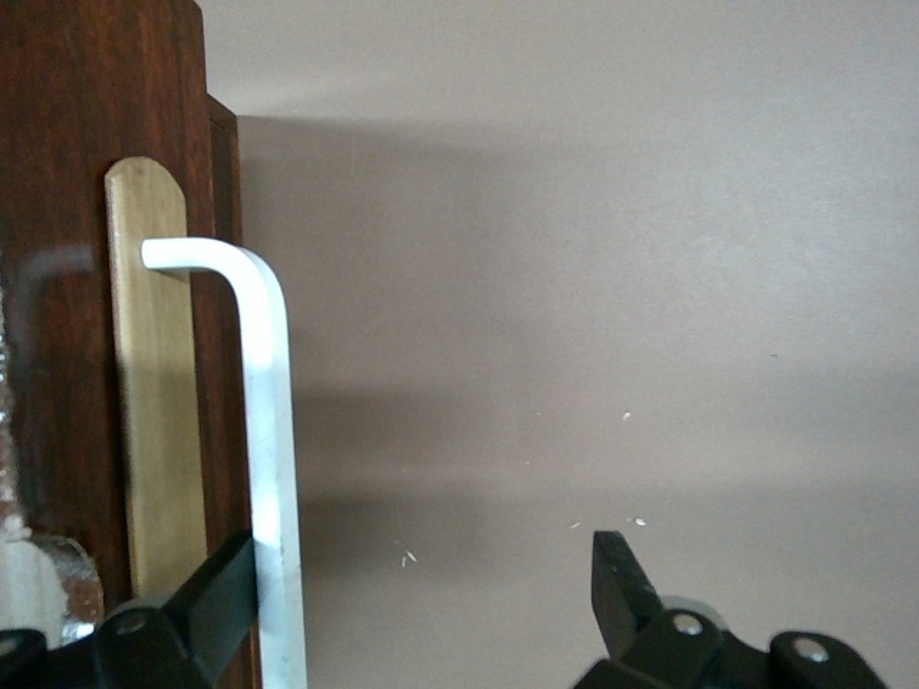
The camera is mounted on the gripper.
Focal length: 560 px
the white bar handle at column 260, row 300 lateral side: Left.
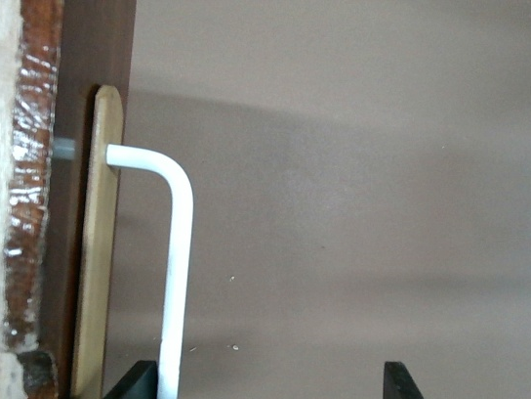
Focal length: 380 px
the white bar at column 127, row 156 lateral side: Left.
